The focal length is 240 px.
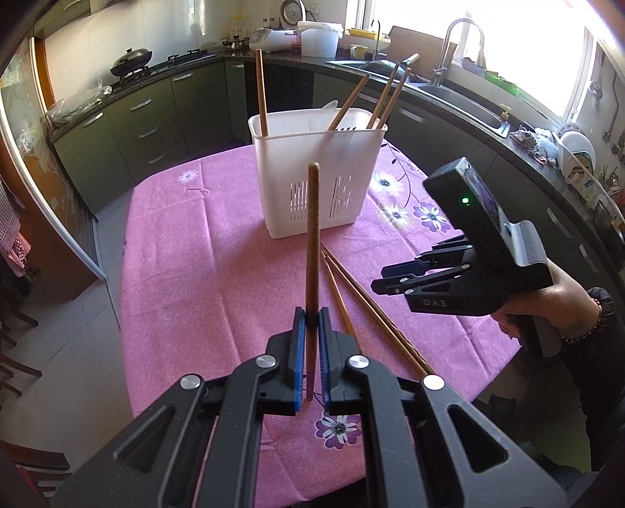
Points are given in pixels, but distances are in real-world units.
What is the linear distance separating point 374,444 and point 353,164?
26.1 cm

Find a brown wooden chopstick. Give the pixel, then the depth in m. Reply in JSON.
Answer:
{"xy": [313, 234], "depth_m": 0.114}

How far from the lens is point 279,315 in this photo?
27.0 centimetres

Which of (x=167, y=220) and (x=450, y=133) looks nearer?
(x=167, y=220)

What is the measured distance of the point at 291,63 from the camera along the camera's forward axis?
86.8cm

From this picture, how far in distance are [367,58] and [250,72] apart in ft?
2.261

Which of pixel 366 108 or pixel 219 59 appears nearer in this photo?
pixel 366 108

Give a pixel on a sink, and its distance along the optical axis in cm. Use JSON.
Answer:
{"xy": [461, 98], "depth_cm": 76.2}

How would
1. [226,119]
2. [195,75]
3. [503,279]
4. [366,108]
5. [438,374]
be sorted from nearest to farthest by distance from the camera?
[503,279]
[438,374]
[366,108]
[195,75]
[226,119]

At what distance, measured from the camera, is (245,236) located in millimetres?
332

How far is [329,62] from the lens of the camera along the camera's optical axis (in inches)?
32.69

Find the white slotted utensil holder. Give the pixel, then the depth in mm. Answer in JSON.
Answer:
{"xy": [345, 160], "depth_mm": 246}

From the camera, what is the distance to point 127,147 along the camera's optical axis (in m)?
1.130

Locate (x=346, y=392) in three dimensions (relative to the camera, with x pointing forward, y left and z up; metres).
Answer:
(0.070, -0.012, -0.045)

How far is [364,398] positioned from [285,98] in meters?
1.337

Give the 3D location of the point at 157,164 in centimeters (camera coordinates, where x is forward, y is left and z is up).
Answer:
(140.7, 111.8, 67.1)

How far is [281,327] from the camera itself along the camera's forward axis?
0.857ft

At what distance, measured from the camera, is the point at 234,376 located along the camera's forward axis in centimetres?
7.0

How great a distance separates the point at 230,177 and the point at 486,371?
51.5cm

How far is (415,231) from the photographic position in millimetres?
355
